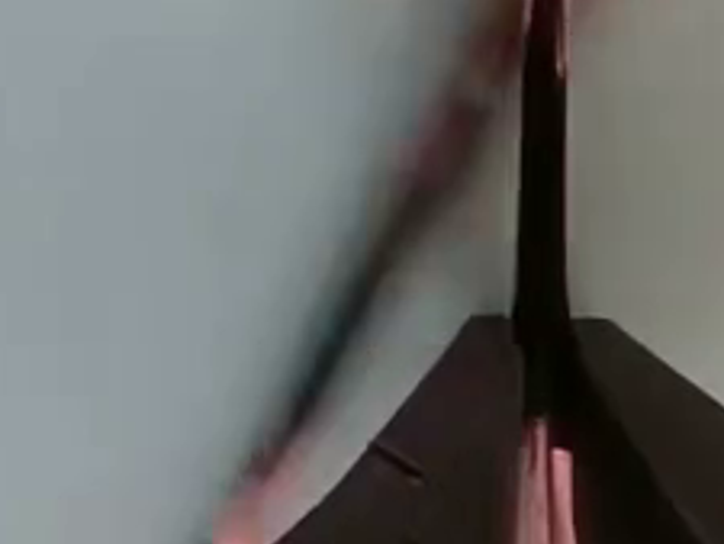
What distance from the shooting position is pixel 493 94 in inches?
4.18

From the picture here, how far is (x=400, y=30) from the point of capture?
0.11 meters

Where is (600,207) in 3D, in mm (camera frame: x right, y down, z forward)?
(25, -7, 107)

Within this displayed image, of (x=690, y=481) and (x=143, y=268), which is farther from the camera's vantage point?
(x=143, y=268)

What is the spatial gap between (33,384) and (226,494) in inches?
0.97

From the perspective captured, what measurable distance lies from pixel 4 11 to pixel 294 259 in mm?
40

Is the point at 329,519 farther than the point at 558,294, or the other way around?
the point at 558,294

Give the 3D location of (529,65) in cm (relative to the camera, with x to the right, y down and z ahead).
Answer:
(1.7, -2.1, 10.4)

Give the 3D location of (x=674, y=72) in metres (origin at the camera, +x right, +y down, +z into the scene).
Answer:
(0.032, -0.020, 0.103)

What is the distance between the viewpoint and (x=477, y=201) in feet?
0.36

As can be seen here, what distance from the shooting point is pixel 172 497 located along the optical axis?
0.399 ft

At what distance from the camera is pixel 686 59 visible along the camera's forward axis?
0.10 meters

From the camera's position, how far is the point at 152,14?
110 millimetres

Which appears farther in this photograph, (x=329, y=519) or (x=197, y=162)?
(x=197, y=162)

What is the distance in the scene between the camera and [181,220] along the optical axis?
11.4cm

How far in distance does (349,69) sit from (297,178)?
0.042 ft

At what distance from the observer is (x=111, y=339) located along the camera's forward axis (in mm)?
118

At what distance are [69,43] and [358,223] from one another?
0.04m

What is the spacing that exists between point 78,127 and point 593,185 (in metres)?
0.06

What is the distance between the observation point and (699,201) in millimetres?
106
